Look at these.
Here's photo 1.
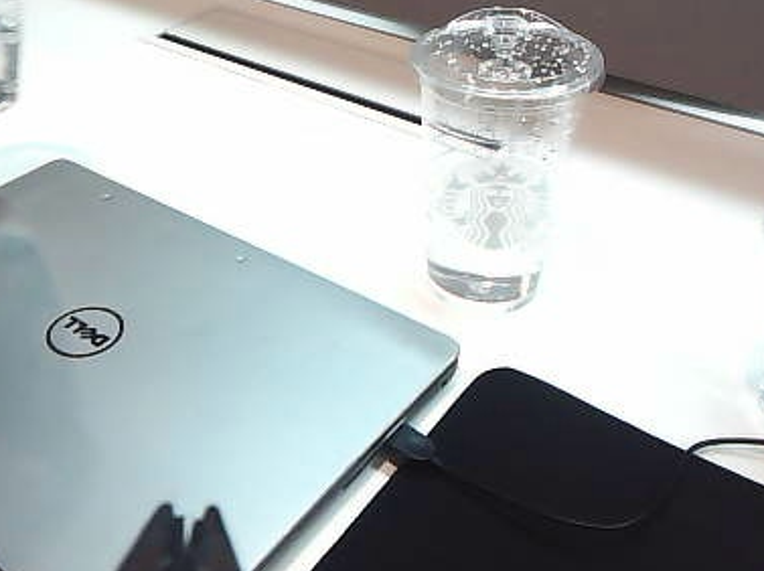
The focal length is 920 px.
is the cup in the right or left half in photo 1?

Right

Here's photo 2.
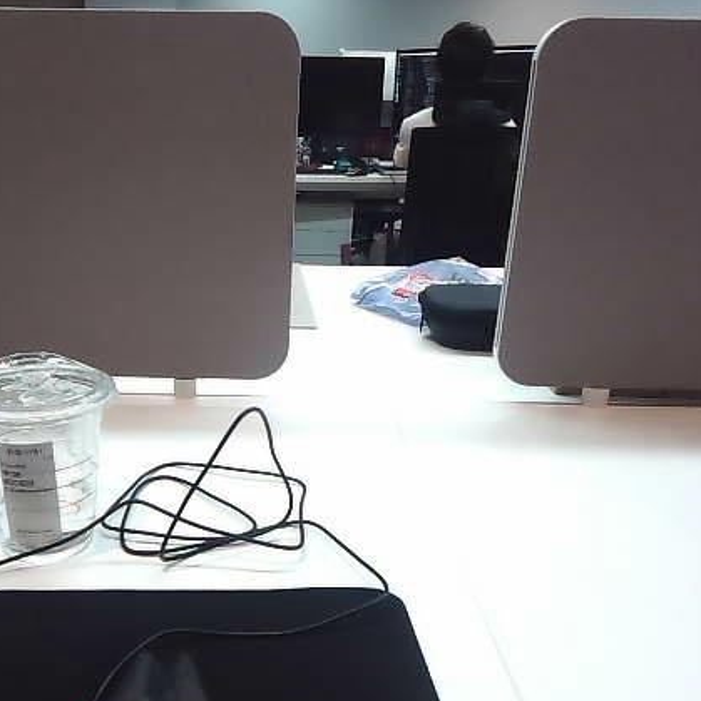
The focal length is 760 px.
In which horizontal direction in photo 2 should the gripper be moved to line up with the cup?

Left

